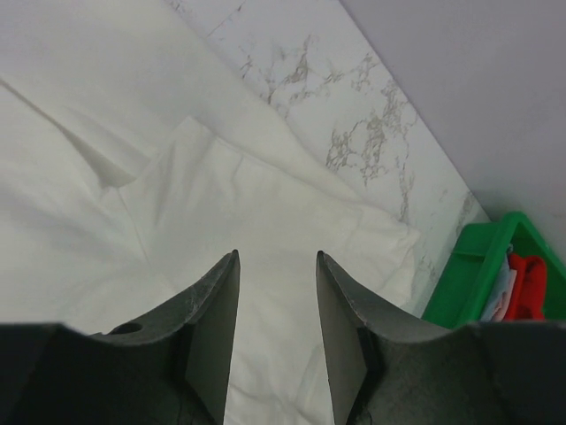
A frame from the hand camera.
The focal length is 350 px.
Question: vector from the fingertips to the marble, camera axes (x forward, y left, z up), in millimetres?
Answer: (156, -18, 163)

